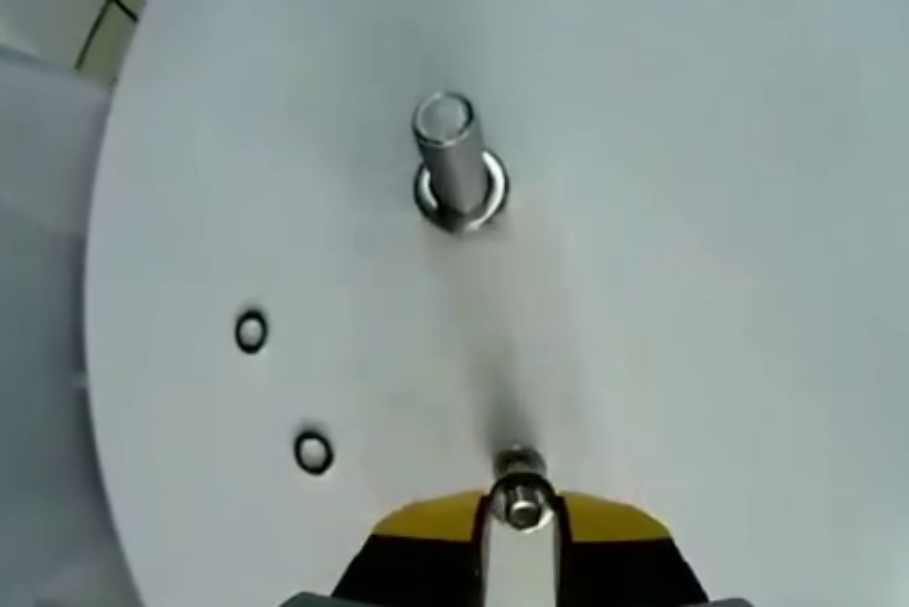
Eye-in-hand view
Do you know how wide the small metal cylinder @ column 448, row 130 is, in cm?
1.8 centimetres
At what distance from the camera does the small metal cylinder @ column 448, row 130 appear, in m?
0.116 metres
